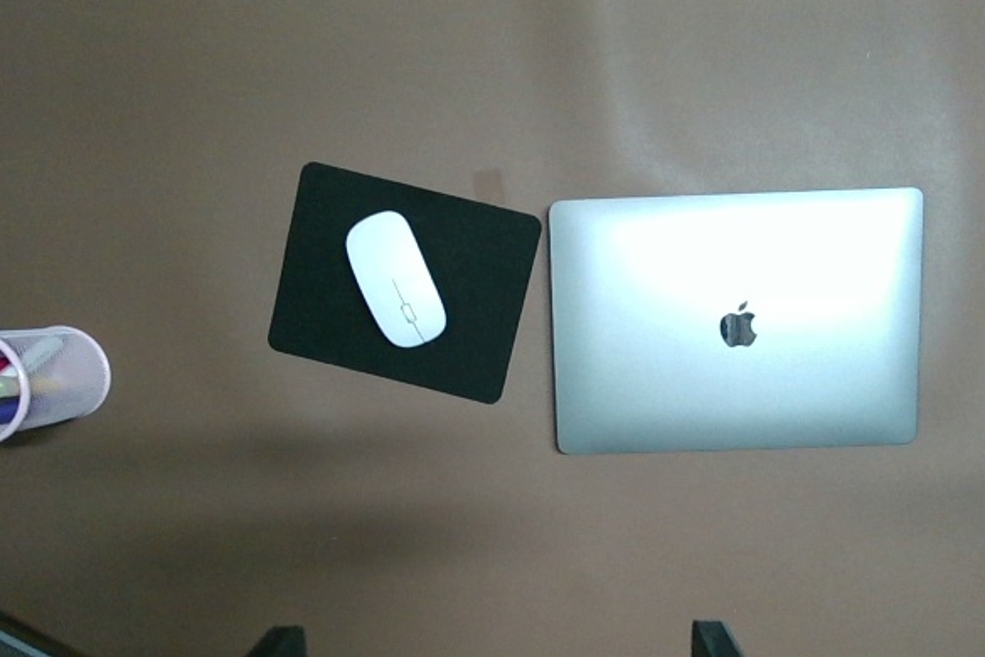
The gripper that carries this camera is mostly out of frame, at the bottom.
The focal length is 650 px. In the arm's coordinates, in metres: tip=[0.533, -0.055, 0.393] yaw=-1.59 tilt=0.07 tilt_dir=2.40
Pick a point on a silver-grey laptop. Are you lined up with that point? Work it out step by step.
Silver-grey laptop: at (736, 319)
Spot straight below the gripper: (552, 400)
Gap right in the image ≈ 0.154 m
Gap up in the image ≈ 0.065 m
Image right, in the arm's axes = (cos(yaw), sin(yaw)) = (cos(-1.59), sin(-1.59)) = (-0.019, -1.000)
Image up, in the arm's axes = (-sin(yaw), cos(yaw)) = (1.000, -0.019)
Move = gap right * image right + gap up * image up = 0.154 * (-0.019, -1.000) + 0.065 * (1.000, -0.019) = (0.062, -0.155) m
Goal = tip + move = (0.533, -0.055) + (0.062, -0.155) = (0.595, -0.210) m
Distance to move = sqrt(0.062^2 + (-0.155)^2) = 0.167 m
Lined up (within 0.02 m)? 0.167 >= 0.02, so no
